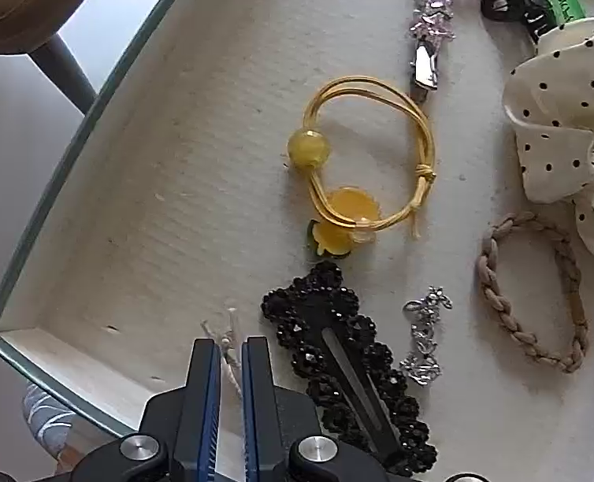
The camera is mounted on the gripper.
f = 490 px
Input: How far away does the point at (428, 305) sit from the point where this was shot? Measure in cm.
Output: about 16.0 cm
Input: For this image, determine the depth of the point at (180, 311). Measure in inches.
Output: about 6.0 in
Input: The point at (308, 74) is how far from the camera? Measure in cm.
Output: about 16.3 cm
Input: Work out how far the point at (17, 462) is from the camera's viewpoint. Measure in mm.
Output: about 649 mm
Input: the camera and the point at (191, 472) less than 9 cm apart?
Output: yes
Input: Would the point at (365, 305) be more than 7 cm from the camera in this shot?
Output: yes
